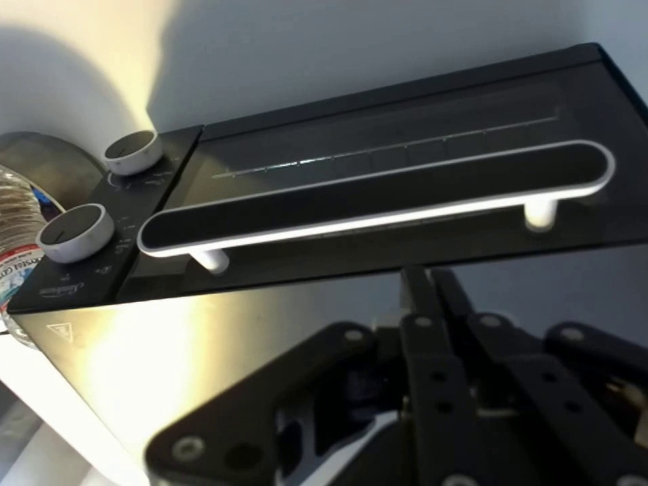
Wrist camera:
which is deeper point (346, 251) or point (171, 69) -> point (171, 69)
What's the as-the-crow-flies distance from point (545, 169) to point (636, 223)? A rough figure will do. Don't use digits. -> fifty-three millimetres
is point (356, 372) behind point (503, 55) depth-wise
(yes/no) -> no
How far is point (545, 169) from where the picture was taken? A rough figure will do. Don't use digits. -> one hundred ninety millimetres
